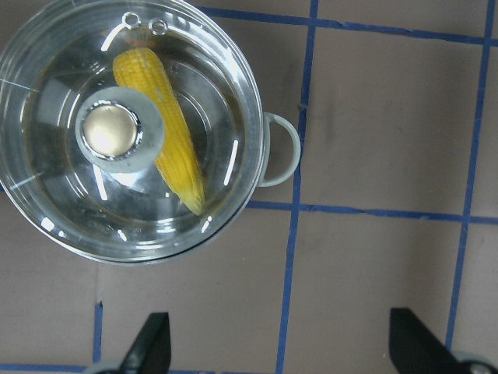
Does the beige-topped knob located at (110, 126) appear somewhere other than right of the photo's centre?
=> Yes.
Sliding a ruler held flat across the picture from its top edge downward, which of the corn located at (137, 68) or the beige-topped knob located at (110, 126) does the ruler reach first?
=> The corn.
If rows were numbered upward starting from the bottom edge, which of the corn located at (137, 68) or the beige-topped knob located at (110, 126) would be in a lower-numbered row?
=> The beige-topped knob.
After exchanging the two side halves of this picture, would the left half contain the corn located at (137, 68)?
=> No.
